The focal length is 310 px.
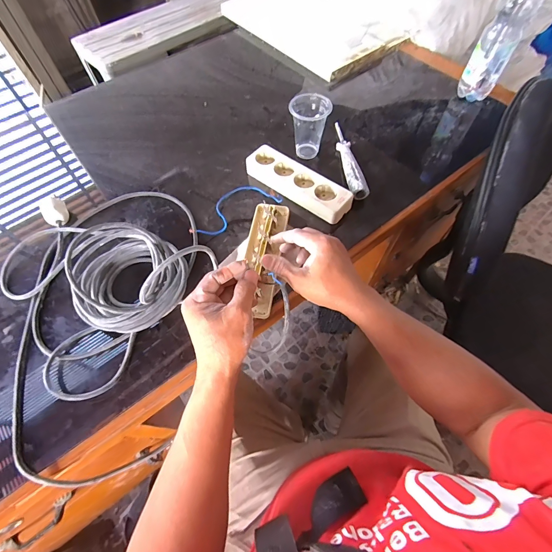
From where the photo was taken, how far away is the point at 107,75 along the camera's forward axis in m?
0.821

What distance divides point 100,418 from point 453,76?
39.20 inches

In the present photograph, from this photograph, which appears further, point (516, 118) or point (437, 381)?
point (516, 118)

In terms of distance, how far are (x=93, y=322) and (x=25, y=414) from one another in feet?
0.438

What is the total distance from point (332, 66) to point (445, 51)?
31.9cm

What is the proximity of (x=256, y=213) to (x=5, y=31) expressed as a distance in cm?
217.7

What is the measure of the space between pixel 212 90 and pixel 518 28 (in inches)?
24.41

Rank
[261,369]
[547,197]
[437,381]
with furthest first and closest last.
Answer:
[547,197] > [261,369] > [437,381]

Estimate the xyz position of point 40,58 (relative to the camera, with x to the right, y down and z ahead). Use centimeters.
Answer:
(-136.3, -126.0, 178.8)

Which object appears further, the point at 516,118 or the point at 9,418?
the point at 516,118

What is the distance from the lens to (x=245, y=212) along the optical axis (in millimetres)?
538

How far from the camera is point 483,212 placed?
49.5 cm

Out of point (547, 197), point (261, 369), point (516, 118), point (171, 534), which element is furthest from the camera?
point (547, 197)

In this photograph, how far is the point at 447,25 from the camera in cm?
76.9

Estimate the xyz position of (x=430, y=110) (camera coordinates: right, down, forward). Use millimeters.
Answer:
(331, -354, 668)

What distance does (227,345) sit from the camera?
324mm

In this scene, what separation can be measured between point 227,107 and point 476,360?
675 mm

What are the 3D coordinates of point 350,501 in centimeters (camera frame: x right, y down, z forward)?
(7.7, 23.2, 32.1)

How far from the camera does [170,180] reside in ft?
1.910

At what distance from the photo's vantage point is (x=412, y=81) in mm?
730

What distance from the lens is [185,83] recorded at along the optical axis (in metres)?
0.757

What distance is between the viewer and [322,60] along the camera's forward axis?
773mm

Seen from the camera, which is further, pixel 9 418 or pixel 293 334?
pixel 293 334
